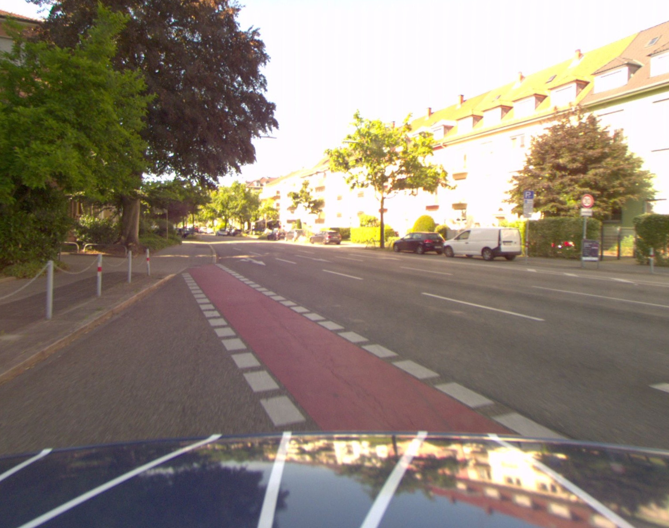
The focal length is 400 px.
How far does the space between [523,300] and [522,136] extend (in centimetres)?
3213

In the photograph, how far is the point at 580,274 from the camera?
53.5 feet

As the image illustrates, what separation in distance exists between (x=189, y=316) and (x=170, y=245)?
75.3ft

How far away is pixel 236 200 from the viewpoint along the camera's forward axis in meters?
70.9

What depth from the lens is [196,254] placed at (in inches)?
860

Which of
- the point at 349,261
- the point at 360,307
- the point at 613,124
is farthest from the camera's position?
the point at 613,124

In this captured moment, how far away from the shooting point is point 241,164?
789 inches

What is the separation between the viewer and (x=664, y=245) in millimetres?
19817

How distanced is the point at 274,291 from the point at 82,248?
13385 mm

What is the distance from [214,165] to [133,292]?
10464mm

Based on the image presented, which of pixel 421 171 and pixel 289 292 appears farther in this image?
pixel 421 171

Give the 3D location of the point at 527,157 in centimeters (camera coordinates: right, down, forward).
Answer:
(1293, -737, 2856)

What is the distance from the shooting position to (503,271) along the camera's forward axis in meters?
15.7

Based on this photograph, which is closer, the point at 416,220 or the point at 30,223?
the point at 30,223

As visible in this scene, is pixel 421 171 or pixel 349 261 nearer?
pixel 349 261

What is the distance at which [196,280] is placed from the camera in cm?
1260

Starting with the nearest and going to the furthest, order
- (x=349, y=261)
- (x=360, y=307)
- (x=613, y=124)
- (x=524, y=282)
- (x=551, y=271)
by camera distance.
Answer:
1. (x=360, y=307)
2. (x=524, y=282)
3. (x=551, y=271)
4. (x=349, y=261)
5. (x=613, y=124)

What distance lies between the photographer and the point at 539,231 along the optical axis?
2490cm

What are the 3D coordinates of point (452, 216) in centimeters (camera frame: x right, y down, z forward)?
(1158, -491, 4164)

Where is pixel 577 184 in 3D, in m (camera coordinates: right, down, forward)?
(16.13, -5.48, 28.80)

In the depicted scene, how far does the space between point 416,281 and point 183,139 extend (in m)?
10.6

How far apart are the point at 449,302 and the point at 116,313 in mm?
6906

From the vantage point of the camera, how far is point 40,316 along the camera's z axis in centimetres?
671
